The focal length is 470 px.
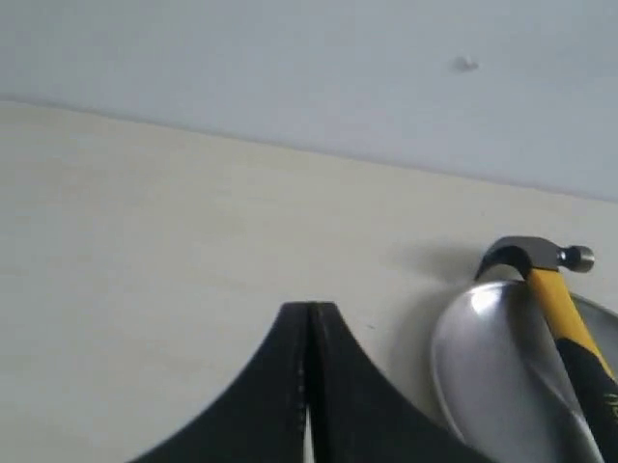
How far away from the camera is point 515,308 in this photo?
1.299ft

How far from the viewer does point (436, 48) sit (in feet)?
1.627

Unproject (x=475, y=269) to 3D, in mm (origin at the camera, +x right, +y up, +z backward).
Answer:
(159, -56, -452)

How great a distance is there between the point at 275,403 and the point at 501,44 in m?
0.498

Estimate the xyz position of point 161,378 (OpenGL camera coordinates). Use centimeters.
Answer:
(-9.9, -11.5, -32.6)

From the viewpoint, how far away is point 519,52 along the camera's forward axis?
1.595 feet

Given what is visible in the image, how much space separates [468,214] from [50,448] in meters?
0.430

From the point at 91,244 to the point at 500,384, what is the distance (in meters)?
0.351

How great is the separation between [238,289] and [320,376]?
31.7 centimetres

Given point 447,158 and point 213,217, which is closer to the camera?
point 213,217

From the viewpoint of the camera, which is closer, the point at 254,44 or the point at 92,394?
the point at 92,394

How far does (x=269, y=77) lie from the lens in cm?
54.2

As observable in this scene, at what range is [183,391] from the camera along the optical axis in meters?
0.320

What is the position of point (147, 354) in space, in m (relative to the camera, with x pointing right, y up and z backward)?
(-0.113, -0.102, -0.339)

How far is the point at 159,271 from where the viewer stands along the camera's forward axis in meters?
0.404

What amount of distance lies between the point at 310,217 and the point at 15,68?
410mm

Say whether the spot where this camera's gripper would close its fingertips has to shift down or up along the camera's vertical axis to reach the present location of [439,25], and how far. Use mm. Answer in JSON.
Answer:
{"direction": "up", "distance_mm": 218}

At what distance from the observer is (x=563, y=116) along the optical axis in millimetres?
519

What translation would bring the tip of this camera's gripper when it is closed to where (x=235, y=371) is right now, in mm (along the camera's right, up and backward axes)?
(-52, -82, -216)

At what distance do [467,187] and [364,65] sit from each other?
0.192 metres

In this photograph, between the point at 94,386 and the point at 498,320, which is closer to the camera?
the point at 94,386

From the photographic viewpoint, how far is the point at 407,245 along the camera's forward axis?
0.470 metres

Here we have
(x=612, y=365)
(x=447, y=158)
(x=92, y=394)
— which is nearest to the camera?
(x=92, y=394)

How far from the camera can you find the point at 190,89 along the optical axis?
565 mm

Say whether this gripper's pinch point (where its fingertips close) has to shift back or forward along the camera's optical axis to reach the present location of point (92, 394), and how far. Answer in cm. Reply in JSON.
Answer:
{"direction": "forward", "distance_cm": 19.1}

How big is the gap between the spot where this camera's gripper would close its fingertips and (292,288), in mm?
288

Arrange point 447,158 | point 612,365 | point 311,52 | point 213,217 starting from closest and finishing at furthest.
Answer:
point 612,365 < point 213,217 < point 311,52 < point 447,158
